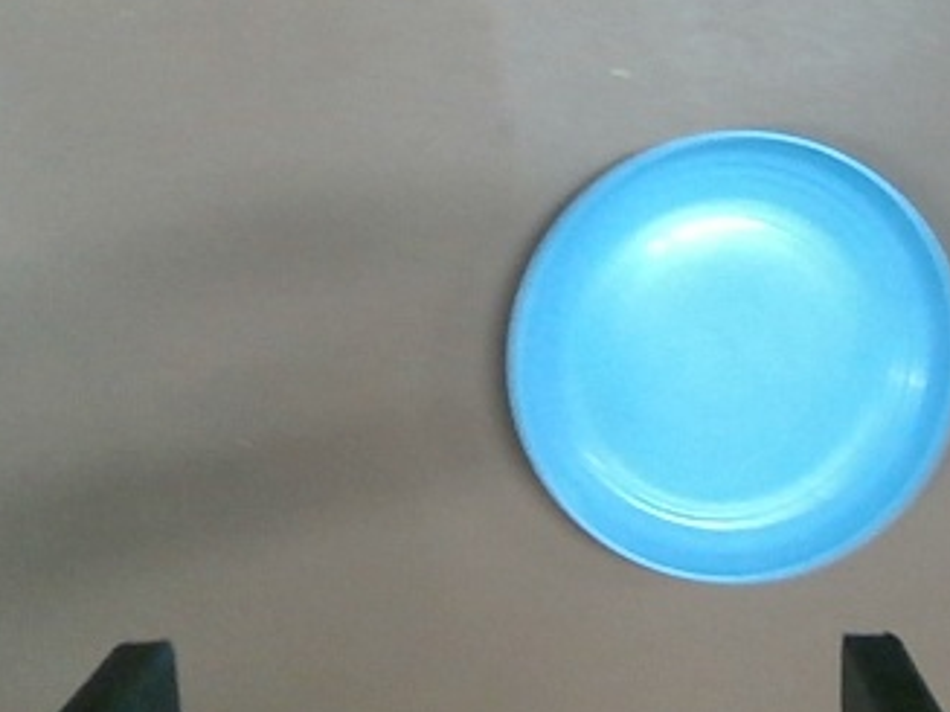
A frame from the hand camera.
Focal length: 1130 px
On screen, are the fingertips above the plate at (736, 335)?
No.
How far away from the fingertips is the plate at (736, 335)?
About 34.4 cm straight-line.
